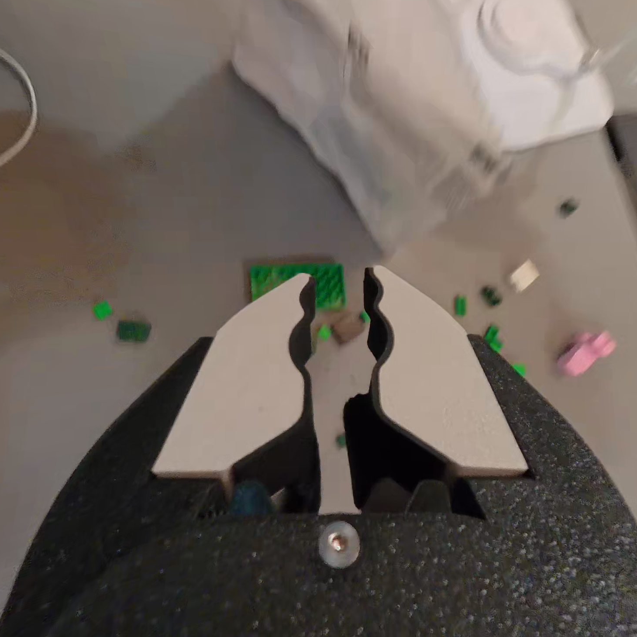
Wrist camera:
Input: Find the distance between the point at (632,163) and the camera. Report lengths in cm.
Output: It's about 33.3 centimeters away.
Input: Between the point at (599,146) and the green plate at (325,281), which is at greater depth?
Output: The point at (599,146) is more distant.
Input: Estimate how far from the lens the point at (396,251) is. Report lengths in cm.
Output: Roughly 26.6 centimeters from the viewpoint.
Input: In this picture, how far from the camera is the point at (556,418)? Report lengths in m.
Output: I'd estimate 0.070 meters.
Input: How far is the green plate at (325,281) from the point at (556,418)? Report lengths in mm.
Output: ~189 millimeters
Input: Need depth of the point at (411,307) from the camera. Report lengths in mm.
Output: Looks like 103 millimeters.
